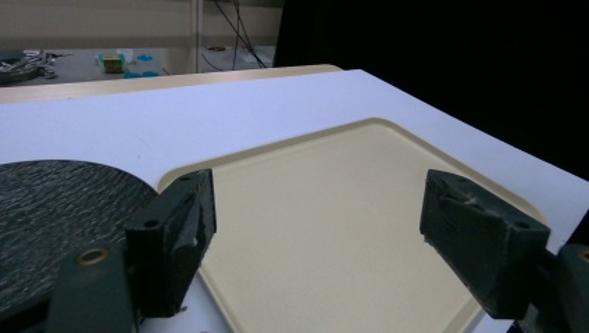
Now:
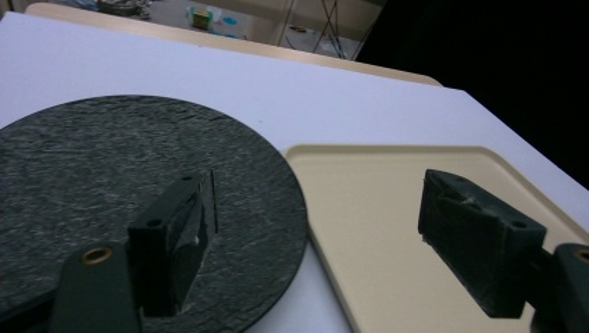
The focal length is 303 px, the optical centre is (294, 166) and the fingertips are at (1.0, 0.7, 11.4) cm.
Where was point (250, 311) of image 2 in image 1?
out of view
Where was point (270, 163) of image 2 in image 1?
[137, 195]
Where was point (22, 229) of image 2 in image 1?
out of view
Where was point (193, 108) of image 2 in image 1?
[49, 165]
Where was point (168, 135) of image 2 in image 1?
[22, 200]
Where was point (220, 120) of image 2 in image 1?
[81, 168]
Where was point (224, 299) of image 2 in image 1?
out of view
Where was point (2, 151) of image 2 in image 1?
out of view
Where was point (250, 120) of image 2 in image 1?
[127, 158]
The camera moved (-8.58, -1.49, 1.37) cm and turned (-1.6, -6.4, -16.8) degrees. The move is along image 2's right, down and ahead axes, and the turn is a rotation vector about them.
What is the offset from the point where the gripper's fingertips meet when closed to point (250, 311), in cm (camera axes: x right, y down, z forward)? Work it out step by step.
In image 1: out of view, so can't triangulate
Estimated depth ≈ 17.2 cm
Right of the camera = (x - centre x) · depth / focal length = (250 - 294) · 17.2 / 303 = -2.5 cm
Down from the camera = (y - centre y) · depth / focal length = (311 - 166) · 17.2 / 303 = 8.2 cm
Offset = (right, down, depth) - fingertips = (-2.5, 8.2, 17.2) - (1.0, 0.7, 11.4) = (-3.5, 7.5, 5.8) cm
Would closing now pinch that exact spot? no
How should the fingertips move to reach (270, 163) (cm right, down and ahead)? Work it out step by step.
In image 1: (137, 195)
Lens distortion: small
Without the rotation = (137, 195) rotated by (1.6, 6.4, 16.8) degrees = (177, 146)
Parallax in x = 177 - 270 = -93 px
Pixels from centre = 177 - 294 = -117 px
Depth = (focal length · move right - pixels from centre · move ahead) / parallax = (303 · (-8.58) - (-117) · 1.37) / (-93) = (-2599.74 - (-160.29)) / (-93) = -2439.45 / (-93) = 26.2 cm
Right of the camera = (x - centre x) · depth / focal length = (270 - 294) · 26.2 / 303 = -2.1 cm
Down from the camera = (y - centre y) · depth / focal length = (163 - 166) · 26.2 / 303 = -0.3 cm
Offset = (right, down, depth) - fingertips = (-2.1, -0.3, 26.2) - (1.0, 0.7, 11.4) = (-3.1, -1.0, 14.8) cm
Would closing now pinch that exact spot? no
